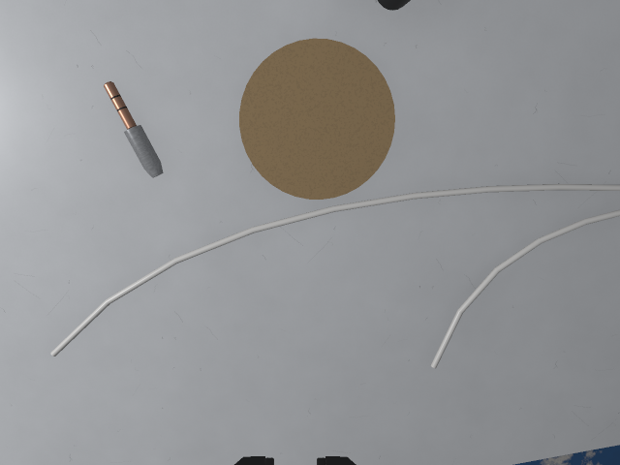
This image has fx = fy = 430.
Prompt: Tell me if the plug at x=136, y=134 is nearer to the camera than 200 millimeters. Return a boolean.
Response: False

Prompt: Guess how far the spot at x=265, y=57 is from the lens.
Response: 267 millimeters

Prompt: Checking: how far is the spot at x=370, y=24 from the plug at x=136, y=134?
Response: 159 millimeters

